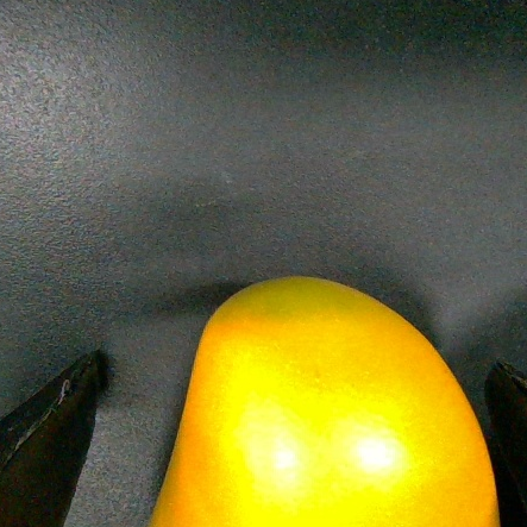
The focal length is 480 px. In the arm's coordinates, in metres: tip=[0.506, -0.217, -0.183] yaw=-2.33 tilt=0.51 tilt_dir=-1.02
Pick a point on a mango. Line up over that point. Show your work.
Mango: at (324, 444)
Where the gripper would land: (289, 375)
Offset right in the picture: about -0.004 m
Offset up in the picture: about -0.001 m
Picture right, in the arm's axes = (cos(yaw), sin(yaw)) = (cos(-2.33), sin(-2.33)) = (-0.688, -0.725)
Picture up, in the arm's axes = (-sin(yaw), cos(yaw)) = (0.725, -0.688)
Move = offset right * picture right + offset up * picture up = -0.004 * (-0.688, -0.725) + (-0.001) * (0.725, -0.688) = (0.002, 0.004) m
New position = tip + move = (0.506, -0.217) + (0.002, 0.004) = (0.508, -0.213) m
Length of the move = sqrt(0.002^2 + 0.004^2) = 0.004 m
Already lined up (within 0.02 m)? 0.004 < 0.02, so yes
